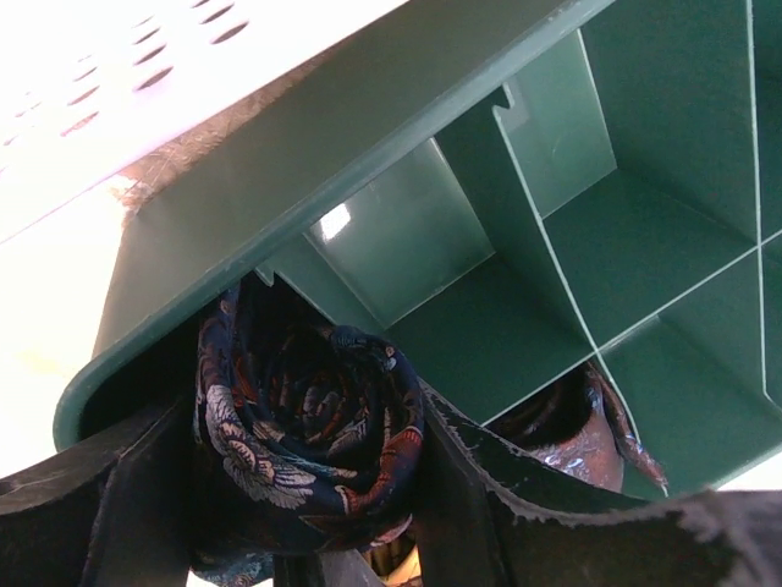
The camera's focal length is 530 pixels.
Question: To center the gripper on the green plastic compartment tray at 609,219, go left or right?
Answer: Right

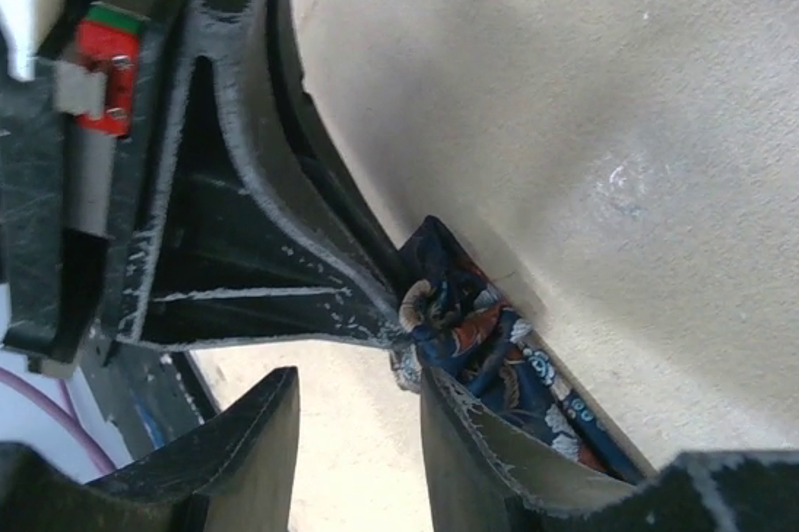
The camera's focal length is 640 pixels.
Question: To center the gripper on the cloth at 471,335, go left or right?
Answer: Right

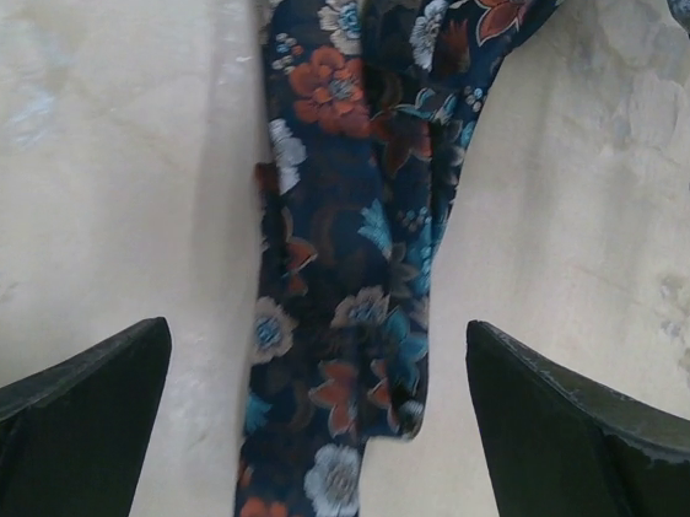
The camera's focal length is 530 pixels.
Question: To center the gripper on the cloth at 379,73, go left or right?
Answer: Right

